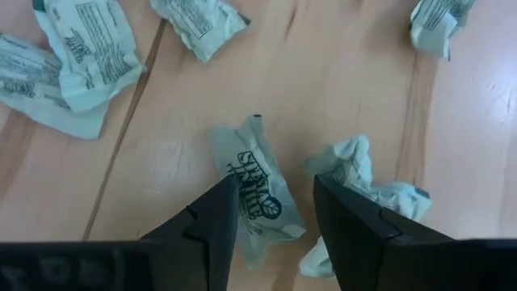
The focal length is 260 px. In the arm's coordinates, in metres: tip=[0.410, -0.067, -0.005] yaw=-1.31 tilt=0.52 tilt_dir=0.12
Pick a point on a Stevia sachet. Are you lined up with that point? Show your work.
Stevia sachet: pixel (257, 198)
Where the gripper would land: (281, 189)
Gap right in the image ≈ -0.010 m
Gap up in the image ≈ -0.003 m
Image right, in the arm's axes = (cos(yaw), sin(yaw)) = (cos(-1.31), sin(-1.31)) = (0.258, -0.966)
Image up, in the arm's axes = (-sin(yaw), cos(yaw)) = (0.966, 0.258)
Move = gap right * image right + gap up * image up = -0.010 * (0.258, -0.966) + (-0.003) * (0.966, 0.258) = (-0.005, 0.009) m
New position = tip + move = (0.410, -0.067) + (-0.005, 0.009) = (0.405, -0.058) m
Length of the move = sqrt((-0.005)^2 + 0.009^2) = 0.010 m
Lined up (within 0.02 m)? 0.010 < 0.02, so yes
